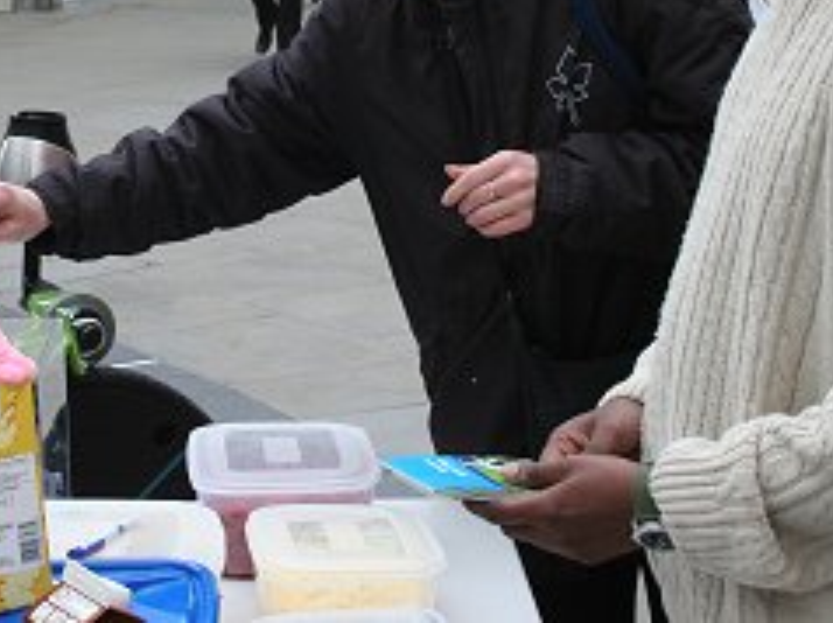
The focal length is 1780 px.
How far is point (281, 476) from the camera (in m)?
2.38
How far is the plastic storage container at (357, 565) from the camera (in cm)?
207.0
